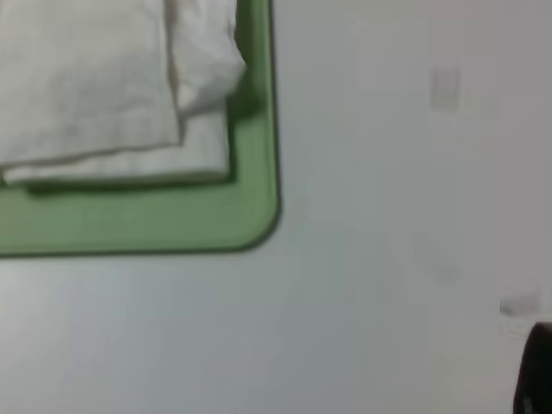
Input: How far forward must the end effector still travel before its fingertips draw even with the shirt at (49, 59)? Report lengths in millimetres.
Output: It's 342 mm.
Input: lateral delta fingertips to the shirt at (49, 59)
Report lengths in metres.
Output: Roughly 0.112 m left for the shirt at (49, 59).
